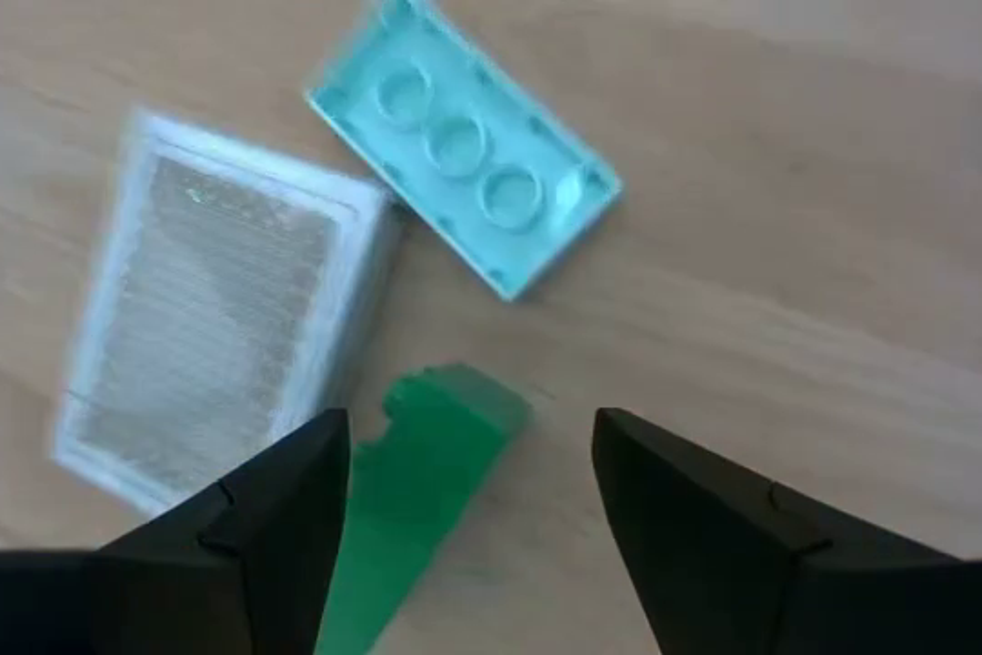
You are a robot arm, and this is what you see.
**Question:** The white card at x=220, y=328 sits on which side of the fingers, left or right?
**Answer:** left

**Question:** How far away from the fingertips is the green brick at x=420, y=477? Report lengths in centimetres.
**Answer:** 1.3

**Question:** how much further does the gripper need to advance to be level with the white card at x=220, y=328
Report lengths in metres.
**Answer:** 0.031

